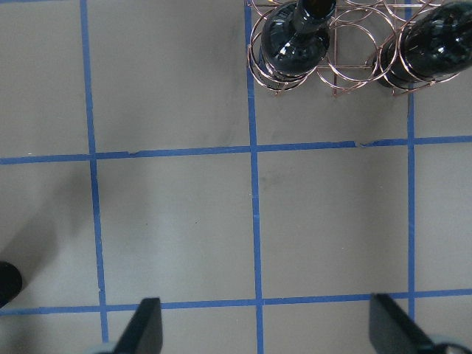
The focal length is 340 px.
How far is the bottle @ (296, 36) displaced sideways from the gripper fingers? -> 0.042 m to the right
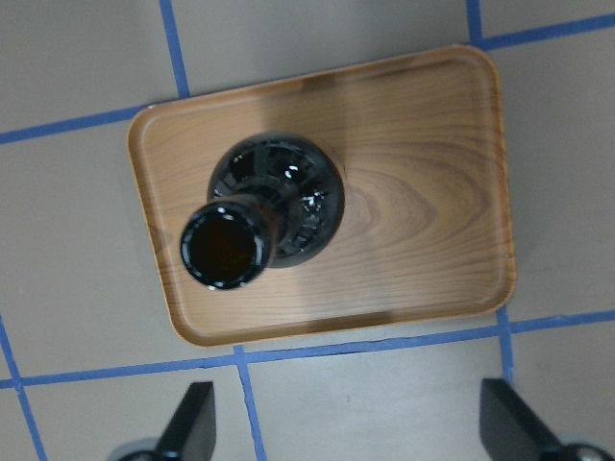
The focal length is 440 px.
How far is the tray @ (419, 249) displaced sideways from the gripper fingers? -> 0.082 m to the right
